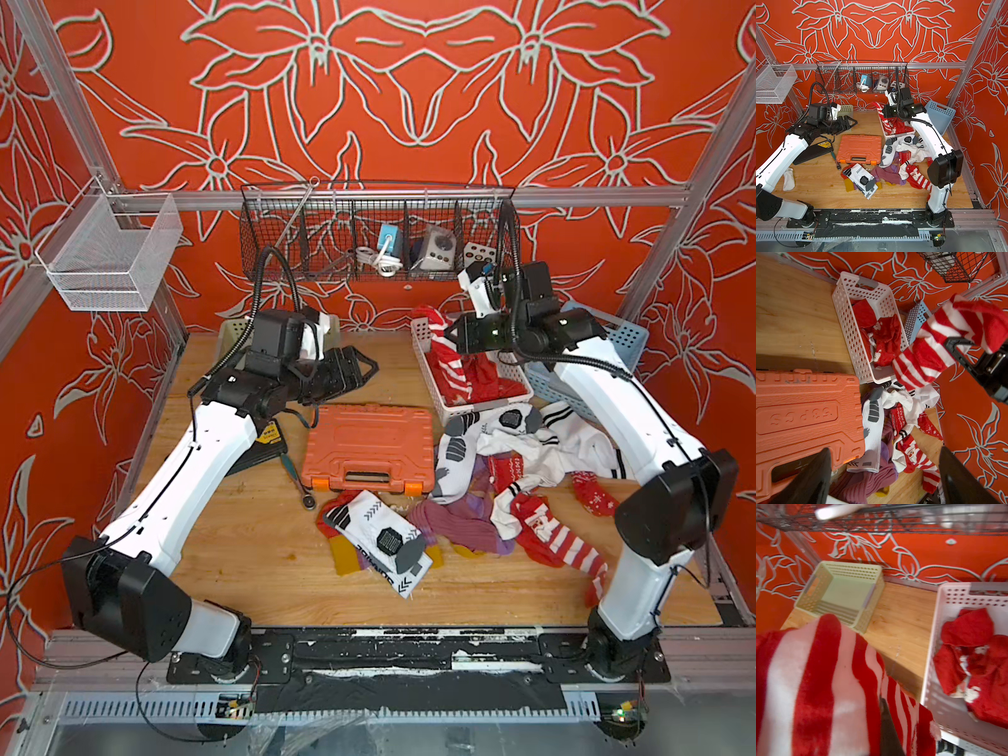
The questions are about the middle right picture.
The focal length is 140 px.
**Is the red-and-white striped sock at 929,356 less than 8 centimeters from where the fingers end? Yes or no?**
no

